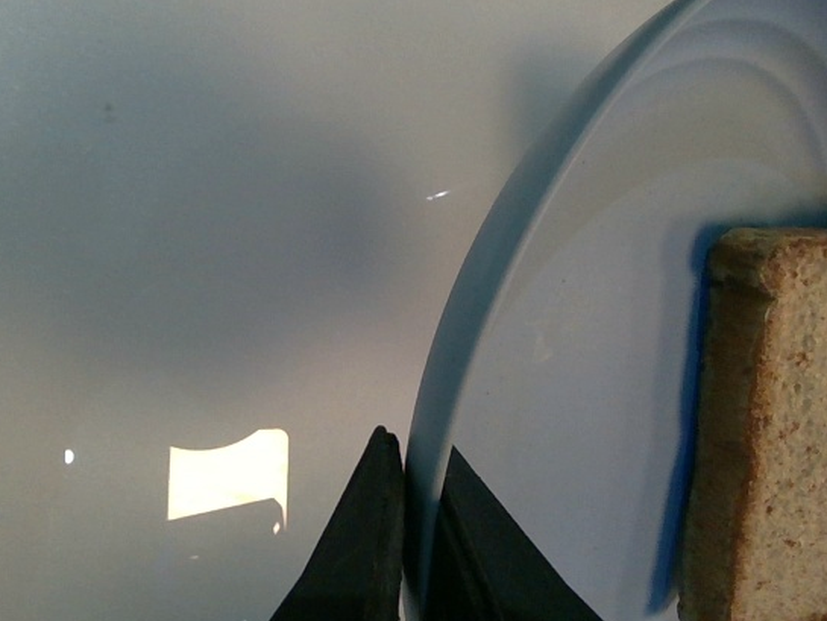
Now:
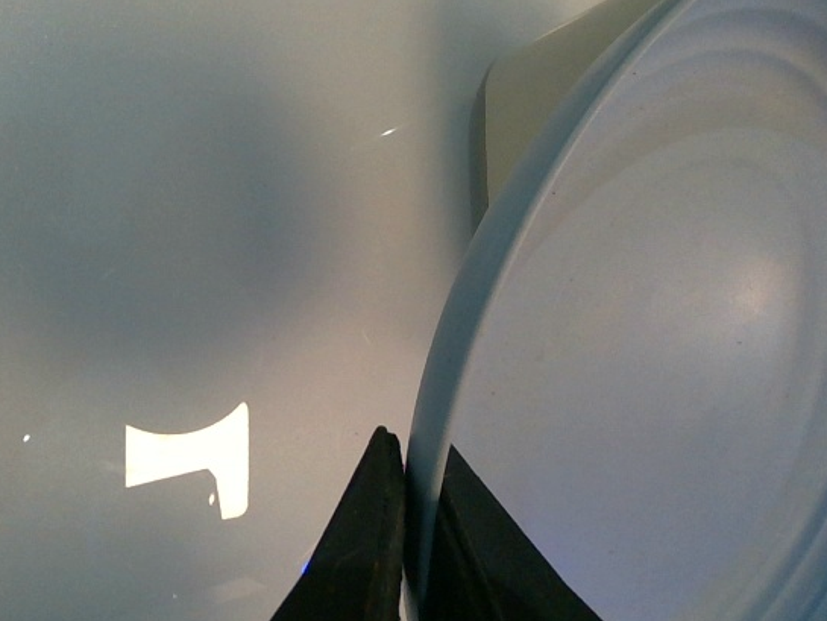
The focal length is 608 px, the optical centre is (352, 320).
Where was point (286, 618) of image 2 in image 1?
on the gripper
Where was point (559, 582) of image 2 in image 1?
on the gripper
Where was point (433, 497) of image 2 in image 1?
on the gripper
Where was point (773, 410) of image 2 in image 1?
out of view
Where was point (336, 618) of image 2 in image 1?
on the gripper
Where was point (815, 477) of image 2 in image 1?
out of view
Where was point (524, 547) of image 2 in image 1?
on the gripper
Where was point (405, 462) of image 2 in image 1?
on the gripper
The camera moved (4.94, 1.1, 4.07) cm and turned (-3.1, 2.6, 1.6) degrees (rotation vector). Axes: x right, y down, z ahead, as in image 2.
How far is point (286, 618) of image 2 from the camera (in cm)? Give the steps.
Match in image 1: it moves with the camera, so can't triangulate
Depth by eye ≈ 6.2 cm
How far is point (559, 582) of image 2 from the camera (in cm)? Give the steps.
Match in image 1: it moves with the camera, so can't triangulate
Depth by eye ≈ 7.0 cm
